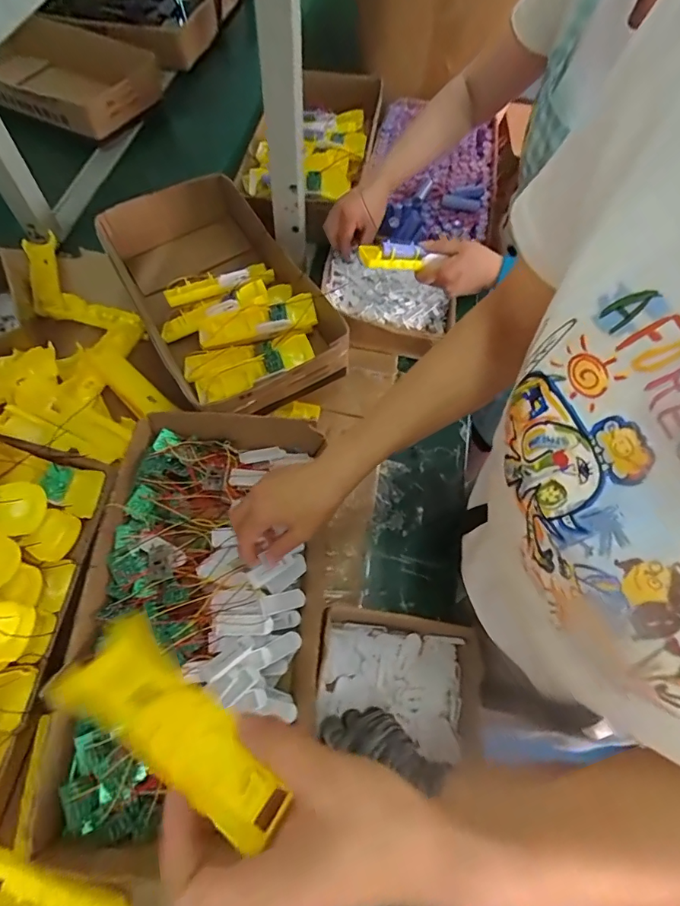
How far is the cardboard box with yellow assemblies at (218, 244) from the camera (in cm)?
70.0
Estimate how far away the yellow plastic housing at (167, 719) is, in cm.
28.0
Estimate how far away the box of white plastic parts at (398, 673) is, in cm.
49.9
